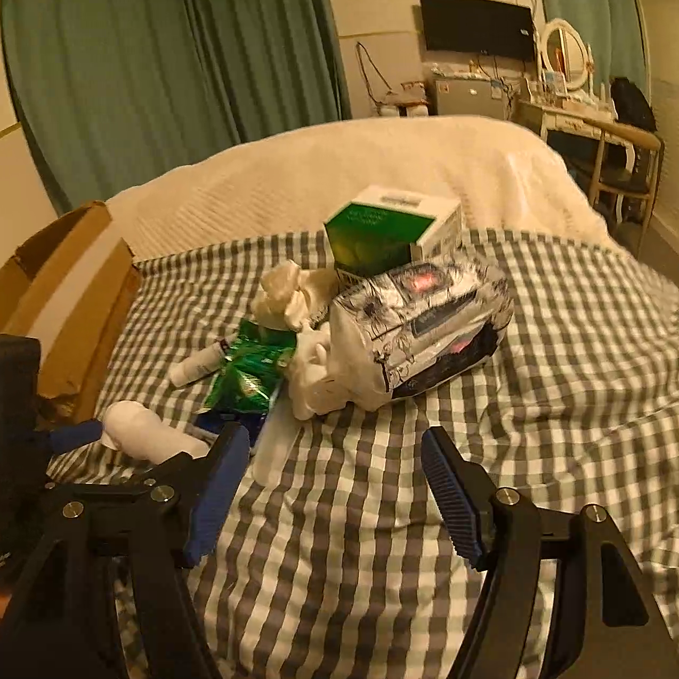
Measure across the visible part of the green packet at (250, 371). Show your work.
Real size ≈ 6.3 cm
Edges: (235, 411), (269, 328)
Size in the image = sqrt((269 - 235)^2 + (411 - 328)^2) = 90 px
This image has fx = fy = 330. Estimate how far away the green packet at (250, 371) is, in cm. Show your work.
Depth = focal length * real size / size in the image = 330 * 6.3 / 90 = 23.1 cm
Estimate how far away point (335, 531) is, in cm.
16.6
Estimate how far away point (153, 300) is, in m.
0.382
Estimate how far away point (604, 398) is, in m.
0.168
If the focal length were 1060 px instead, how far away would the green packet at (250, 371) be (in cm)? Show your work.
Depth = focal length * real size / size in the image = 1060 * 6.3 / 90 = 74.2 cm
